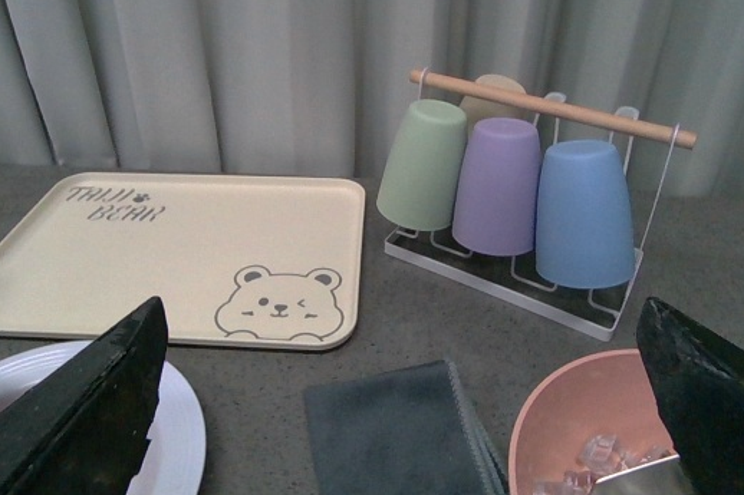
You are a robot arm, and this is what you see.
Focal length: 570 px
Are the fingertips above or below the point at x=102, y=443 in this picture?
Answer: above
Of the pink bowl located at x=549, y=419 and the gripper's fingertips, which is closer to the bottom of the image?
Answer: the pink bowl located at x=549, y=419
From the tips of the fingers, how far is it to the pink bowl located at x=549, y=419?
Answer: 11.6 in
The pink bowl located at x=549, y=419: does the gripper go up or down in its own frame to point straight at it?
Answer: down
